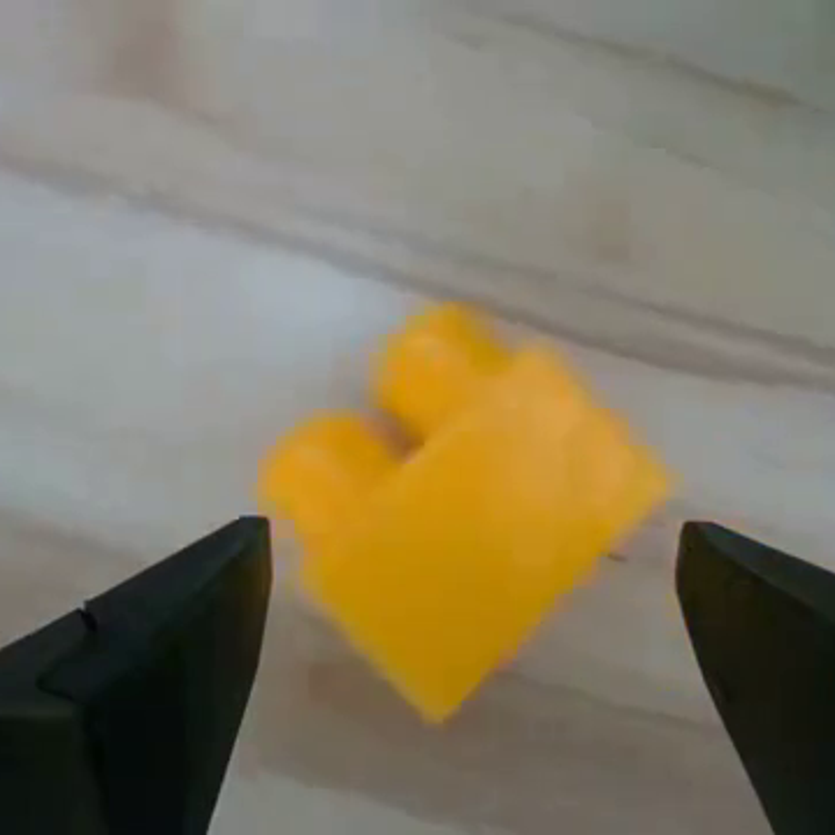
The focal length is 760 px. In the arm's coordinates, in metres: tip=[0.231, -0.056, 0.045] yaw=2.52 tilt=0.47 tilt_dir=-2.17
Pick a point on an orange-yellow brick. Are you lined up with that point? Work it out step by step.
Orange-yellow brick: at (465, 499)
Where the gripper would land: (470, 541)
Error right in the picture ~ 0.000 m
Error up in the picture ~ 0.007 m
Picture right, in the arm's axes = (cos(yaw), sin(yaw)) = (cos(2.52), sin(2.52)) = (-0.813, 0.582)
Picture up, in the arm's axes = (-sin(yaw), cos(yaw)) = (-0.582, -0.813)
Move = error right * picture right + error up * picture up = 0.000 * (-0.813, 0.582) + 0.007 * (-0.582, -0.813) = (-0.004, -0.006) m
Target = tip + move = (0.231, -0.056) + (-0.004, -0.006) = (0.227, -0.062) m
Distance to move = sqrt((-0.004)**2 + (-0.006)**2) = 0.007 m
Lined up (within 0.02 m)? 0.007 < 0.02, so yes
